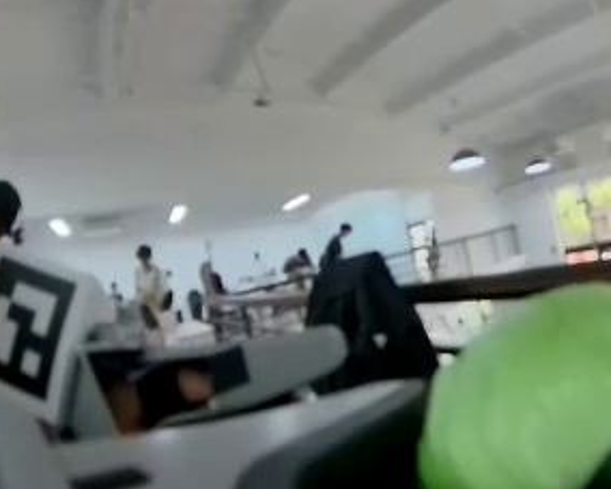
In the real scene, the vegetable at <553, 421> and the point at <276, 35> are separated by 13.7 feet, point to point.
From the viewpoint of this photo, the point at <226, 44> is 11.5 feet away.
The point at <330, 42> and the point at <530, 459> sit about 14.6 feet from each other.
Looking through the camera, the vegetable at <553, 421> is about 0.2 feet away.
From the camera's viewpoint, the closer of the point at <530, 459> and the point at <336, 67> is the point at <530, 459>.
